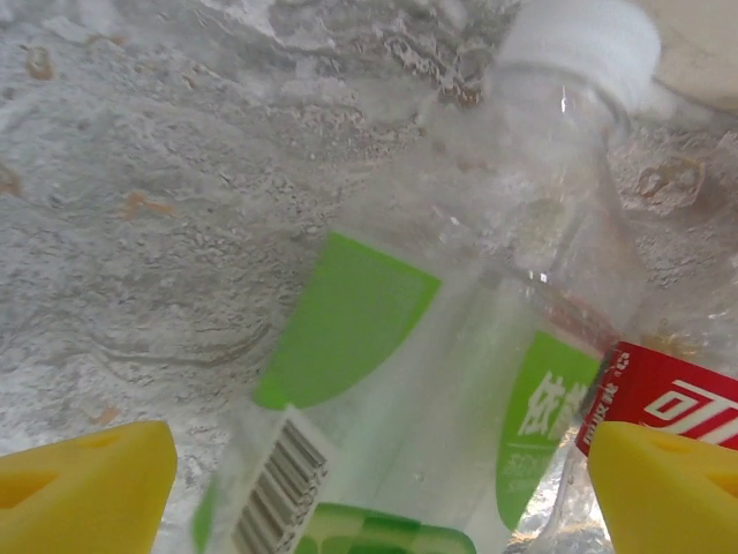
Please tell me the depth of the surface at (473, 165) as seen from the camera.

~13.6 centimeters

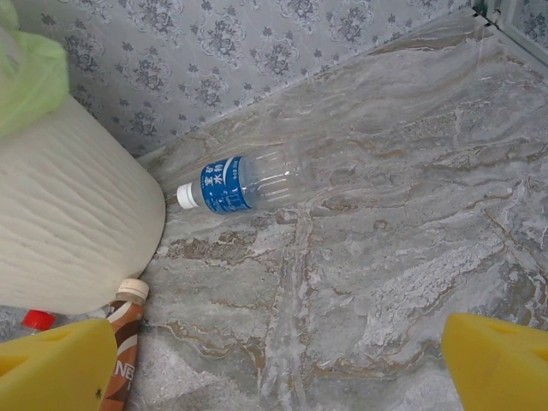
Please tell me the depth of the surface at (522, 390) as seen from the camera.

~6.5 centimeters

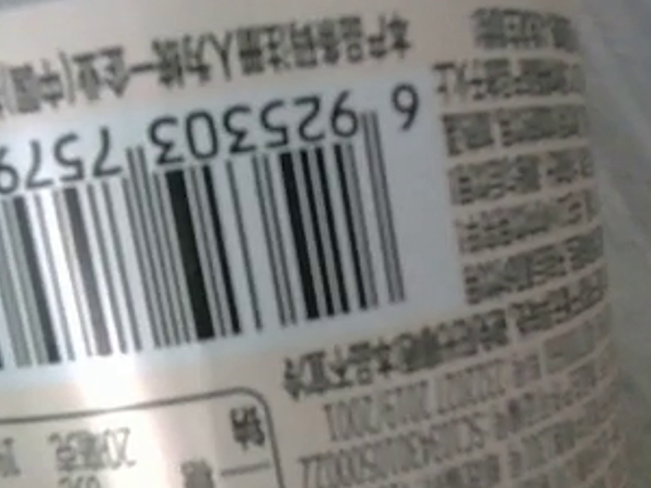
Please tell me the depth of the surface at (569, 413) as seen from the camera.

~6.5 centimeters

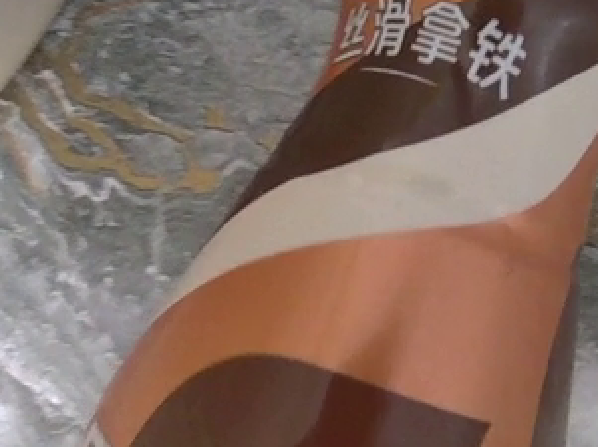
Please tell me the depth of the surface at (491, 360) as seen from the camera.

~6.1 centimeters

